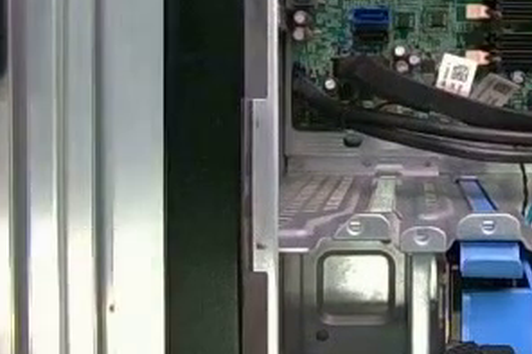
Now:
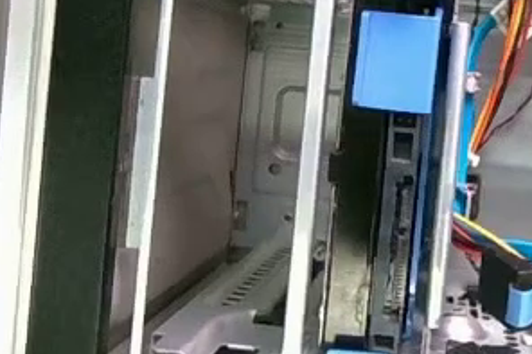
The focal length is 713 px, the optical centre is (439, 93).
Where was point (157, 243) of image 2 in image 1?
out of view
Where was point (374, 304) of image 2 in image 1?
out of view
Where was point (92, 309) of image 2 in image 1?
out of view
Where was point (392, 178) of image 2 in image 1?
out of view
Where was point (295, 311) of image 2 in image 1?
out of view
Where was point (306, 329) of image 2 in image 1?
out of view
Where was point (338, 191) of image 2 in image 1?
out of view
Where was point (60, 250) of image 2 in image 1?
out of view
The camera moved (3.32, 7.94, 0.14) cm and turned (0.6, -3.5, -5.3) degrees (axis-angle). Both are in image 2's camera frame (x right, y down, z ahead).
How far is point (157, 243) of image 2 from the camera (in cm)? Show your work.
In image 1: out of view, so can't triangulate
Depth by eye ≈ 23.6 cm
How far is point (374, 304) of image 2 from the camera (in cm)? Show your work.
In image 1: out of view, so can't triangulate
Depth by eye ≈ 19.6 cm
